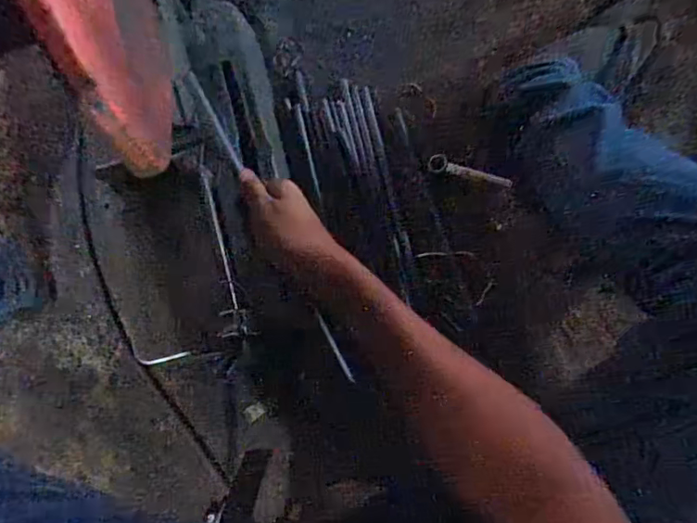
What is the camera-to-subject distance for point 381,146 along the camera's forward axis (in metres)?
0.740

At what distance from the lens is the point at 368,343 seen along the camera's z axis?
0.421 metres

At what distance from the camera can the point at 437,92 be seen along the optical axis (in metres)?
0.742

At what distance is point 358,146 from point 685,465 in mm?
526

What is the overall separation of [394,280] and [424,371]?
32.2cm

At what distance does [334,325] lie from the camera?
0.438m

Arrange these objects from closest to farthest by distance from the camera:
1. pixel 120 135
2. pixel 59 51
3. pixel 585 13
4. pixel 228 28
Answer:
pixel 59 51, pixel 120 135, pixel 585 13, pixel 228 28

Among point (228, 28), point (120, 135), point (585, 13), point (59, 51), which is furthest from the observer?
point (228, 28)

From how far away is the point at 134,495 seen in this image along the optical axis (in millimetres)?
705

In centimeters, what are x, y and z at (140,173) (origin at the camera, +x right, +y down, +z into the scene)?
(-14.0, -5.9, 34.8)

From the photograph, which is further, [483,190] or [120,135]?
[483,190]

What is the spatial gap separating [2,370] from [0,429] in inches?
3.53

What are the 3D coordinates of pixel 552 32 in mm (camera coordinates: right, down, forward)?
(252, -281, 683)

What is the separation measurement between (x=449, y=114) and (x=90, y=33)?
1.675 ft

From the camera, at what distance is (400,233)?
2.340ft

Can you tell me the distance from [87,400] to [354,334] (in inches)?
20.91

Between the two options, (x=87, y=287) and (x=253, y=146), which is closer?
(x=253, y=146)

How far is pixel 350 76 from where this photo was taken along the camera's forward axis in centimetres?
76.0

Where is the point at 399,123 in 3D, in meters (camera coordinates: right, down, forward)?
(0.070, -0.189, 0.741)

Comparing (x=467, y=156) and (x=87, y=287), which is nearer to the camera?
(x=467, y=156)

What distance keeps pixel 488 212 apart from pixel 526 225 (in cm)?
5.6

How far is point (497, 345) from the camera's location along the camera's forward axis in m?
0.669

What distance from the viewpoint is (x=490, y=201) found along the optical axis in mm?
677
